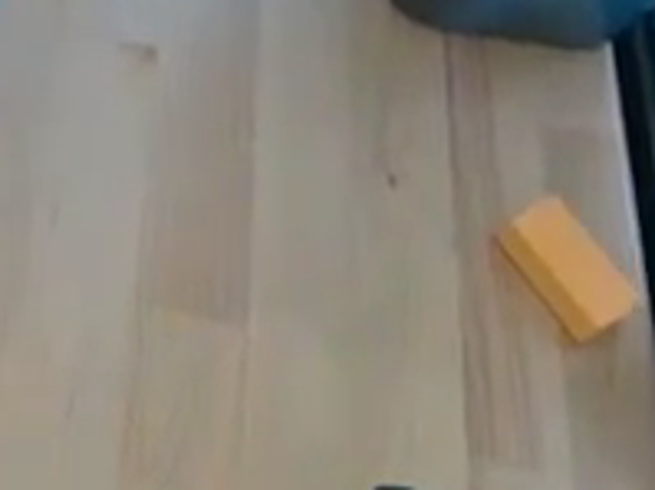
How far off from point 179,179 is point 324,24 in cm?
12.7

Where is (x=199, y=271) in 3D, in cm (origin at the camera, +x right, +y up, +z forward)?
(-5.4, -1.1, 44.3)

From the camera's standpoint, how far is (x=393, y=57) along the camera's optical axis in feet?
1.807

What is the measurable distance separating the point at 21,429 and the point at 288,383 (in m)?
0.112

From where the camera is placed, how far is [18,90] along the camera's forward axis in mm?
452

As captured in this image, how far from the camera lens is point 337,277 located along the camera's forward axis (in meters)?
0.471

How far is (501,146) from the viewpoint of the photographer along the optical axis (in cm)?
55.0

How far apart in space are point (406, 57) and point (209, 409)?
22.4 centimetres

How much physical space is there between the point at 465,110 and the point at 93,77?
0.184 m

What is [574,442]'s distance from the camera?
479mm

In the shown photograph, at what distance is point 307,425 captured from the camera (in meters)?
0.428

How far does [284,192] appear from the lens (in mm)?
483

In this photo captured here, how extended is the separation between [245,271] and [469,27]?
19.7 cm

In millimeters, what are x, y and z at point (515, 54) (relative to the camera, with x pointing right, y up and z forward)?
(88, 94, 586)

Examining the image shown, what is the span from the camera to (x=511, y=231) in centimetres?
51.1

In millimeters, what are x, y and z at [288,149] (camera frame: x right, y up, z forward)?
(-20, 42, 495)

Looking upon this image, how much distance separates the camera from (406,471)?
1.432ft

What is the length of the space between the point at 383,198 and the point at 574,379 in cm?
11.4
